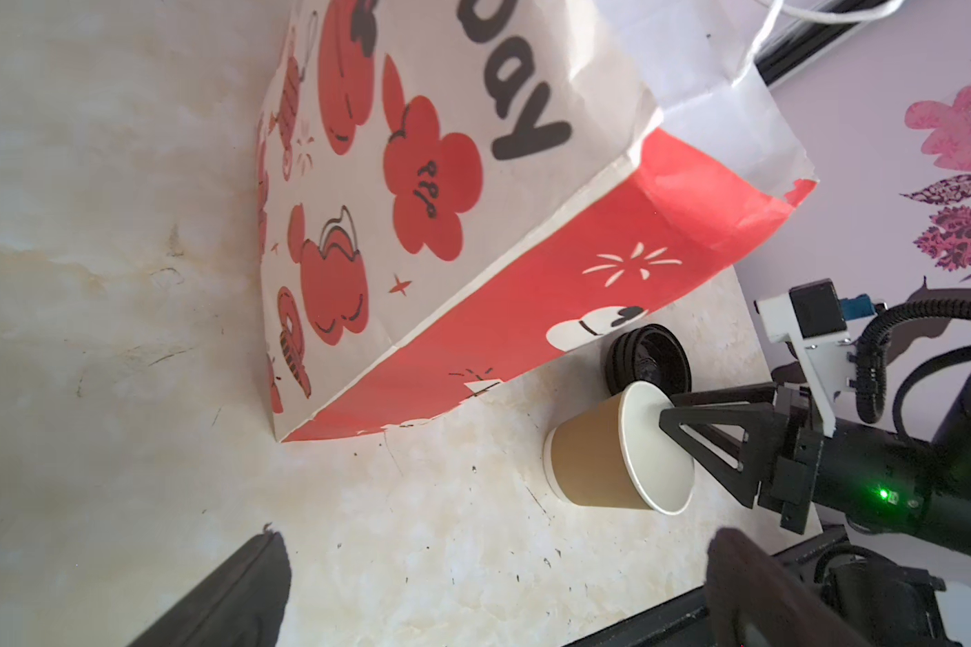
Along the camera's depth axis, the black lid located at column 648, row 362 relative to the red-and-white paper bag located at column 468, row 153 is farther.
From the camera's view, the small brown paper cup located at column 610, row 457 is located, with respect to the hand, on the right.
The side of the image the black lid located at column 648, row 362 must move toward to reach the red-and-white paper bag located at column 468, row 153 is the left.
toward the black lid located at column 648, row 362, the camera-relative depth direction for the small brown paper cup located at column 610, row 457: farther
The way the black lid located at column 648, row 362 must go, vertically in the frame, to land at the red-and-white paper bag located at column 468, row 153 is up.
